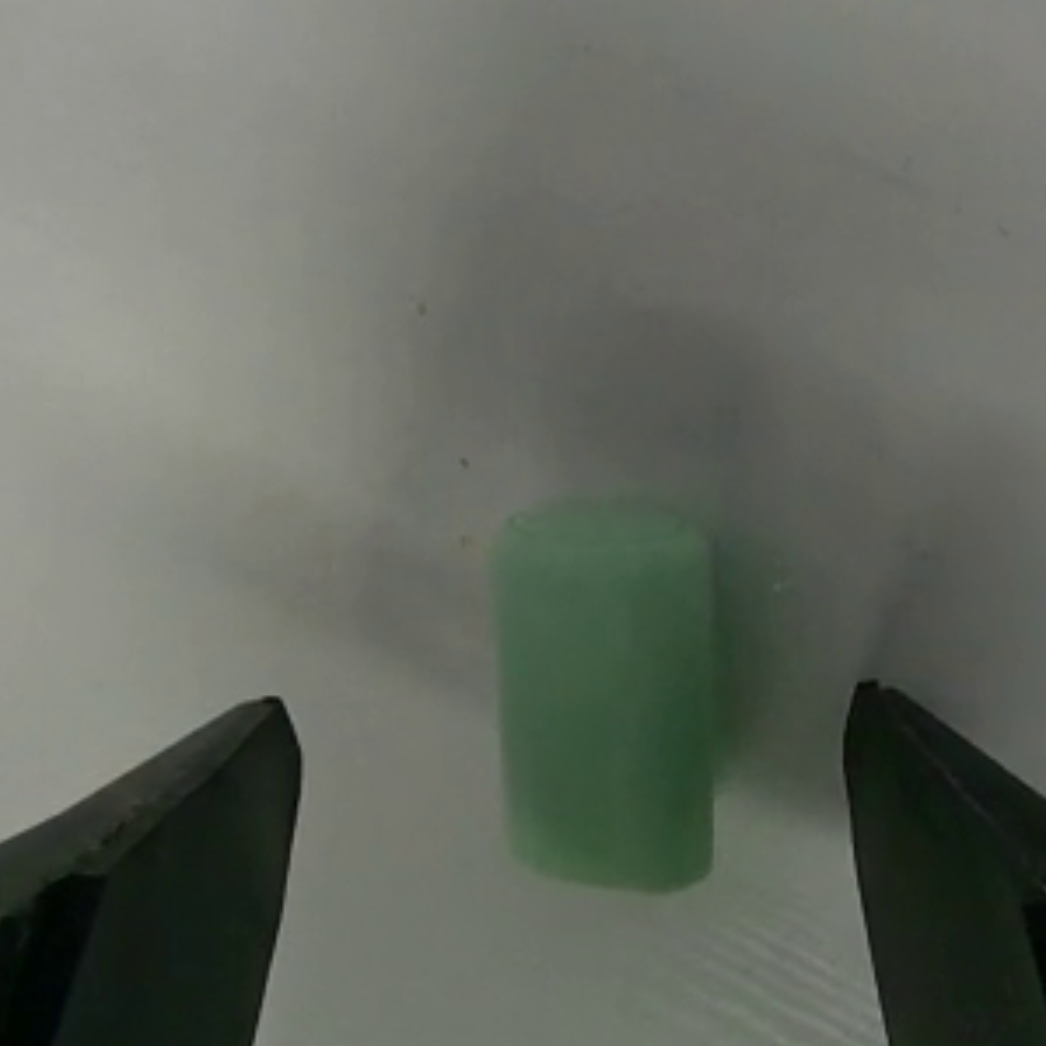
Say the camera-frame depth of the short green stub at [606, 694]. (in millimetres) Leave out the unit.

143

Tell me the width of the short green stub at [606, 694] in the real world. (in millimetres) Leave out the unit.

23

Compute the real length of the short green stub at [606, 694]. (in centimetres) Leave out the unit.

4.1

